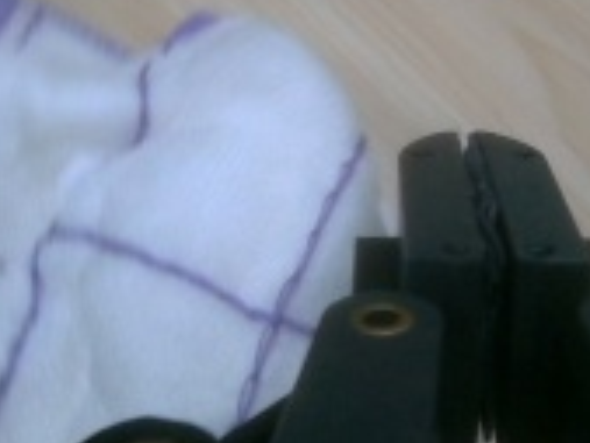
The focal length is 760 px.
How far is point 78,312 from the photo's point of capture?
0.512ft

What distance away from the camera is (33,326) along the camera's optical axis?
0.162 meters

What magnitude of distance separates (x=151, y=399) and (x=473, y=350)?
7.1 centimetres

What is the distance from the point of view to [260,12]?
0.724ft

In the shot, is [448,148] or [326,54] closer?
[448,148]

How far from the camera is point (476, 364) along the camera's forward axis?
0.078 metres

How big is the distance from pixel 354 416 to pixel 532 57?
16.3cm

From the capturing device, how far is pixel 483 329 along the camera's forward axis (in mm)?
80

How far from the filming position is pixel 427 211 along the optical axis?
3.42 inches

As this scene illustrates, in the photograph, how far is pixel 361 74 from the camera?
205mm

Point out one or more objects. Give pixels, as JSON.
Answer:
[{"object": "cloth", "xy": [57, 249]}]

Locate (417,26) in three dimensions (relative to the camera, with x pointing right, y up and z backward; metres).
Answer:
(0.035, 0.055, -0.209)

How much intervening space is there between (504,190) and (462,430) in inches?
1.13

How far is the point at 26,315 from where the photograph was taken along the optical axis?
6.46 inches

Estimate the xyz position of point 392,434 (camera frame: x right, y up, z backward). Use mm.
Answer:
(7, -16, -57)

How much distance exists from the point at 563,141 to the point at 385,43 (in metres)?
0.057
